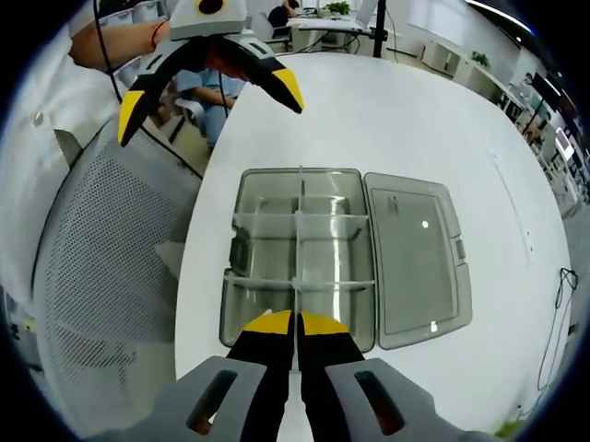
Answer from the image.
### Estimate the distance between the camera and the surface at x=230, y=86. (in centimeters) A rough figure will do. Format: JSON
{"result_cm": 72}

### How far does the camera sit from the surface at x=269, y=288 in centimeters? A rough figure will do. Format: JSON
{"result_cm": 17}

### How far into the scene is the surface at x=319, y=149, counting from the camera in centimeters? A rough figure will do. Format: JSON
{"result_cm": 25}

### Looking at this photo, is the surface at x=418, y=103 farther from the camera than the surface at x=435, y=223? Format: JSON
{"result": true}

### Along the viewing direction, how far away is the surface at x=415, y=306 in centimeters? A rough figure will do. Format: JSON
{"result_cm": 14}

